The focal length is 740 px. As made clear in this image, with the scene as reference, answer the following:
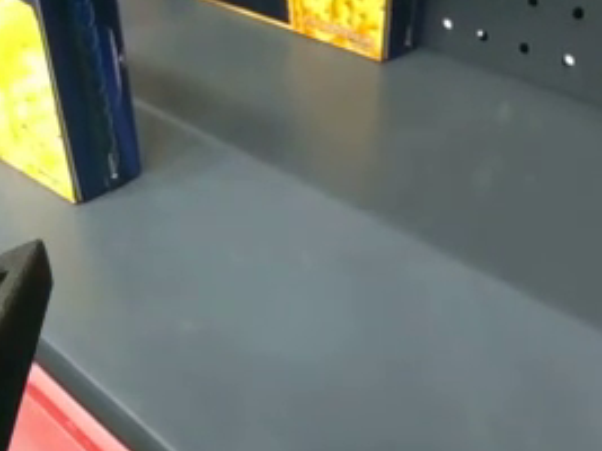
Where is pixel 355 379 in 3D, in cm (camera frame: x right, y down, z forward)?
(1.7, 4.9, 22.9)

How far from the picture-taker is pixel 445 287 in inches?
10.52

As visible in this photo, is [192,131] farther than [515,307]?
Yes

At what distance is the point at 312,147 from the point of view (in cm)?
34.3

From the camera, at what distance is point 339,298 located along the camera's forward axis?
0.850 ft

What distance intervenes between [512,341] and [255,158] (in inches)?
5.67

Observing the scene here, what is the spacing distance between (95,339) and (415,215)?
0.449 feet

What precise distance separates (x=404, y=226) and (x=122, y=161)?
118mm

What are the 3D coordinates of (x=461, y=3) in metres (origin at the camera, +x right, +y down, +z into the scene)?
(0.088, -0.121, 0.418)

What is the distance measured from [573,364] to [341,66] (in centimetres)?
23.3

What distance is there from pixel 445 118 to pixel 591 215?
93 millimetres

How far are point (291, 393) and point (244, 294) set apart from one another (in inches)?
1.91

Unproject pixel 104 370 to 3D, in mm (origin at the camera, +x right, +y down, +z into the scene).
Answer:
(-62, 46, 228)

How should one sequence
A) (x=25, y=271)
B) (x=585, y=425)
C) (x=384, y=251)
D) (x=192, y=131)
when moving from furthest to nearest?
(x=192, y=131)
(x=384, y=251)
(x=585, y=425)
(x=25, y=271)

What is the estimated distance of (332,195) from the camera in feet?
1.025

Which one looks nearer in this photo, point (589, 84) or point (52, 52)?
point (52, 52)

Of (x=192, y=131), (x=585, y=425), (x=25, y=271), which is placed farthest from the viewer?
(x=192, y=131)

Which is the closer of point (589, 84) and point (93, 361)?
point (93, 361)

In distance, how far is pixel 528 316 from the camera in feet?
0.841

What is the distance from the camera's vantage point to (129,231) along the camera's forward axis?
0.287m

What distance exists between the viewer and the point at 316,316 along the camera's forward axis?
0.251 metres

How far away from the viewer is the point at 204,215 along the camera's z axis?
0.297 meters

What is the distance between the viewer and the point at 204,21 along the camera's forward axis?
467 mm
